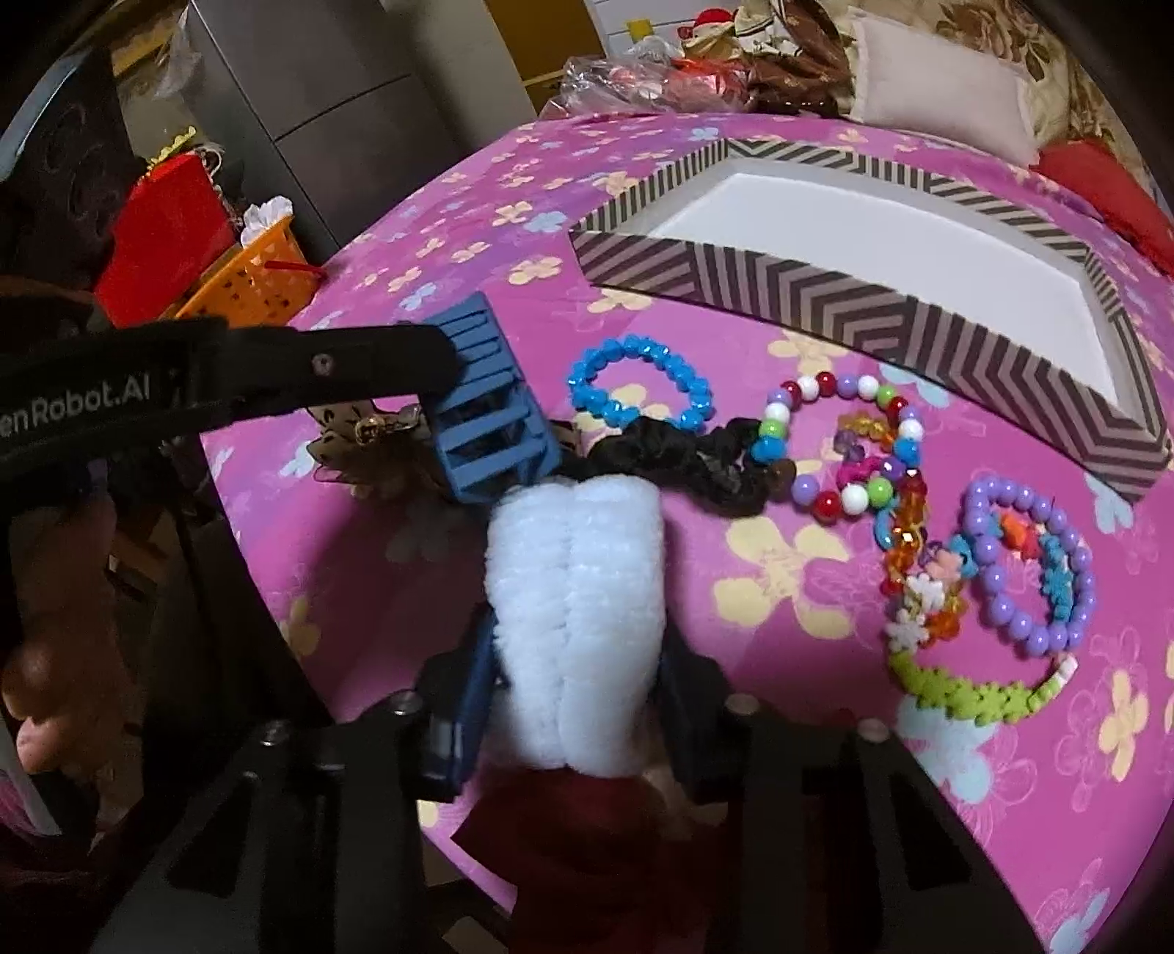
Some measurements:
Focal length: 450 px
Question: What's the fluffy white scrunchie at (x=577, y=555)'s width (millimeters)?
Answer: 40 mm

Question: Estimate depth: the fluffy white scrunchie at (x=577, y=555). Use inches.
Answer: 4.3 in

